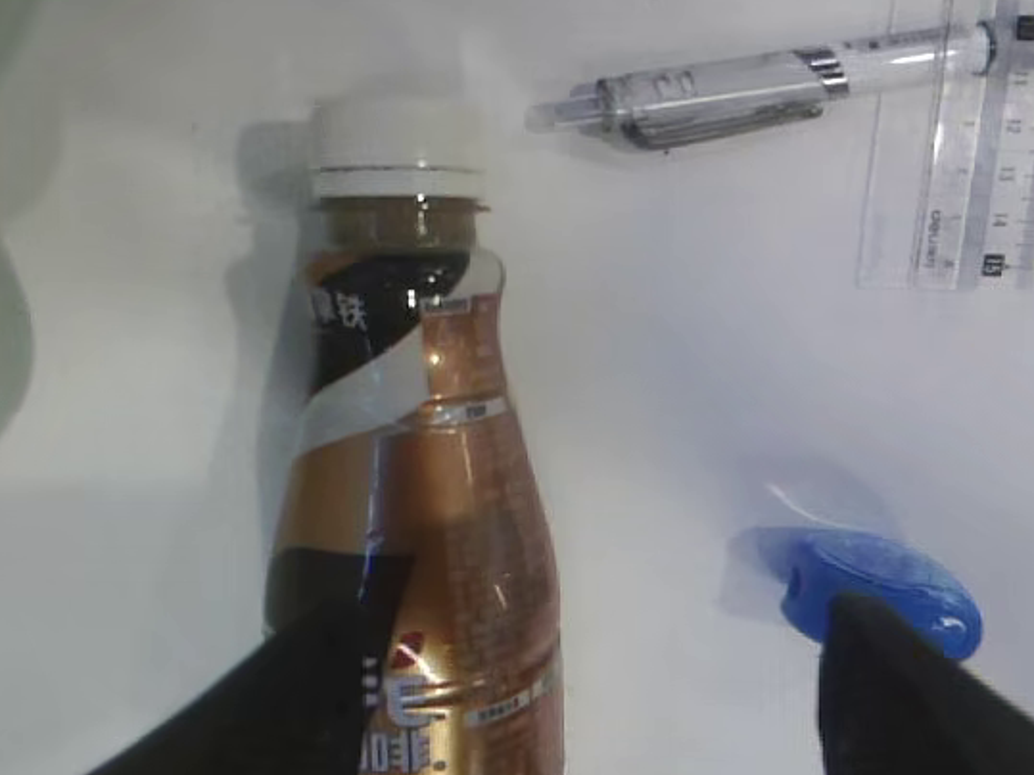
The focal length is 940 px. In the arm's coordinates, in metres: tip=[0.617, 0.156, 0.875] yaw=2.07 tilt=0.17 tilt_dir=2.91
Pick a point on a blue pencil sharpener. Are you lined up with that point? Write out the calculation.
Blue pencil sharpener: pixel (883, 578)
Spot straight below the gripper: (541, 445)
Error right in the picture ≈ 0.072 m
Error up in the picture ≈ -0.024 m
Picture right, in the arm's axes = (cos(yaw), sin(yaw)) = (cos(2.07), sin(2.07)) = (-0.479, 0.878)
Picture up, in the arm's axes = (-sin(yaw), cos(yaw)) = (-0.878, -0.479)
Move = error right · picture right + error up · picture up = 0.072 · (-0.479, 0.878) + (-0.024) · (-0.878, -0.479) = (-0.013, 0.075) m
New position = tip + move = (0.617, 0.156) + (-0.013, 0.075) = (0.604, 0.231) m
Length of the move = √((-0.013)² + 0.075²) = 0.076 m
Lined up (within 0.02 m)? 0.076 ≥ 0.02, so no
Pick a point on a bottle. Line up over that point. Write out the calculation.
Bottle: pixel (432, 501)
Spot straight below the gripper: (541, 445)
Error right in the picture ≈ -0.023 m
Error up in the picture ≈ 0.004 m
Picture right, in the arm's axes = (cos(yaw), sin(yaw)) = (cos(2.07), sin(2.07)) = (-0.479, 0.878)
Picture up, in the arm's axes = (-sin(yaw), cos(yaw)) = (-0.878, -0.479)
Move = error right · picture right + error up · picture up = -0.023 · (-0.479, 0.878) + 0.004 · (-0.878, -0.479) = (0.008, -0.022) m
New position = tip + move = (0.617, 0.156) + (0.008, -0.022) = (0.625, 0.134) m
Length of the move = √(0.008² + (-0.022)²) = 0.023 m
Lined up already (within 0.02 m)? 0.023 ≥ 0.02, so no
